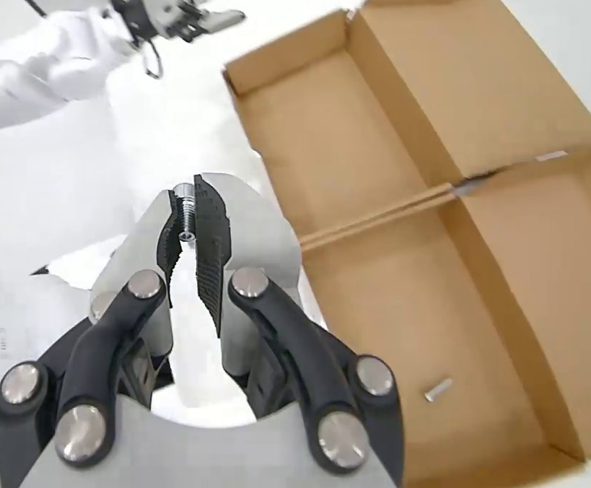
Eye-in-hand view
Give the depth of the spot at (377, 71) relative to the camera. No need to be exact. 54 cm
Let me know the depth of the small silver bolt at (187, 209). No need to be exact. 12 cm
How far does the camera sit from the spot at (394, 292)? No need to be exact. 52 cm
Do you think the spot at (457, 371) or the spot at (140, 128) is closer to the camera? the spot at (457, 371)
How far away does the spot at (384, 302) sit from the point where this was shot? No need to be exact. 52 cm
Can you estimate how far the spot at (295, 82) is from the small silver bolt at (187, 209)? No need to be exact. 53 cm
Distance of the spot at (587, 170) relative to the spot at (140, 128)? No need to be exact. 72 cm
